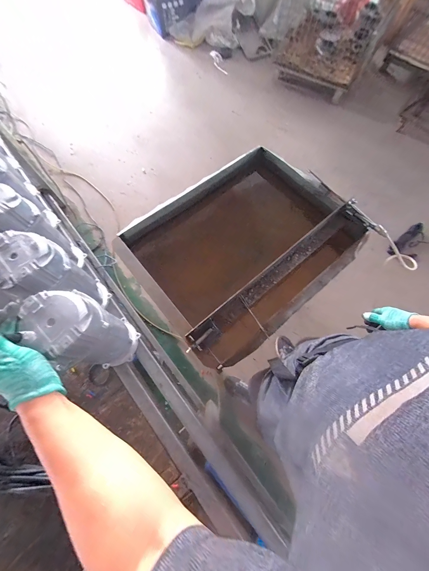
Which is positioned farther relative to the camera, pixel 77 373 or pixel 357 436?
pixel 77 373

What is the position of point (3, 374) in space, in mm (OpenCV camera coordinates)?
(-272, 114, 293)

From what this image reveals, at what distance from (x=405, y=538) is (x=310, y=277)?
0.935m

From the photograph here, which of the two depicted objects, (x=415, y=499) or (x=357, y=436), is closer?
(x=415, y=499)

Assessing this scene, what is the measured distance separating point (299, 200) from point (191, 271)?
0.551m

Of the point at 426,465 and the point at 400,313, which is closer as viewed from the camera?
the point at 426,465

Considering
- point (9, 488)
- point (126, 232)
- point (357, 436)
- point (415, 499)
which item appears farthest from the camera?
point (126, 232)

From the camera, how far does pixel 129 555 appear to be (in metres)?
0.240

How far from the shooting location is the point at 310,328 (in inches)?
59.50

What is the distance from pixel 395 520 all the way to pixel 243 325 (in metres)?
0.656

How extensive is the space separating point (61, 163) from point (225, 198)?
187.7cm

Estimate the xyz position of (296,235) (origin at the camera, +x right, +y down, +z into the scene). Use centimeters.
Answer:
(36.7, -22.4, 101.1)

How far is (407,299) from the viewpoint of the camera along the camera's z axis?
5.744 ft

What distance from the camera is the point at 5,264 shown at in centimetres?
42.4

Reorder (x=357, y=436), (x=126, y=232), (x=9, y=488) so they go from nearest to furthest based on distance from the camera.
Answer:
(x=357, y=436) < (x=9, y=488) < (x=126, y=232)

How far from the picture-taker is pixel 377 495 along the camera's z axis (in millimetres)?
176

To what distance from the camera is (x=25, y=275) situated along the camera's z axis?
0.413m

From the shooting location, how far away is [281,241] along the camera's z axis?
104.1 cm

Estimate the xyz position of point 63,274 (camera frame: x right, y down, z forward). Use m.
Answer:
(-0.321, -0.023, 0.480)

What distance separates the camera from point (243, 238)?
106.2 cm

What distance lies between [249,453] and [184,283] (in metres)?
0.930

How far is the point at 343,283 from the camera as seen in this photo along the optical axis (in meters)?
1.908

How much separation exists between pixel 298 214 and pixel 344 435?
0.924 m
